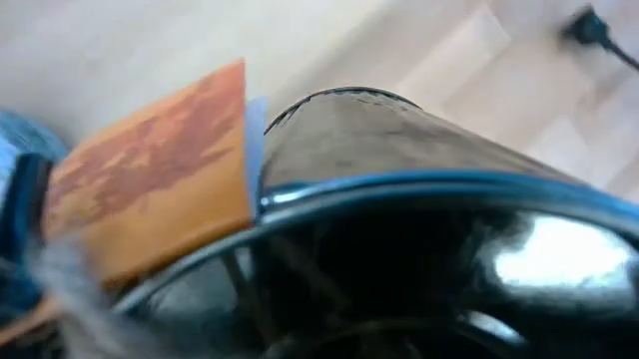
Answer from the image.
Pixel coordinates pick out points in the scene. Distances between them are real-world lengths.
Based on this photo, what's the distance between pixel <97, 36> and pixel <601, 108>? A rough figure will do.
504 millimetres.
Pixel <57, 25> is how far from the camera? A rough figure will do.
284 millimetres.
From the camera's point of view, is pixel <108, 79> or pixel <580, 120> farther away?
Pixel <580, 120>.
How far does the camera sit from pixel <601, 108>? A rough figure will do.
339 millimetres.
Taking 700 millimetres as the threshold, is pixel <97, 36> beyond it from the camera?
No.
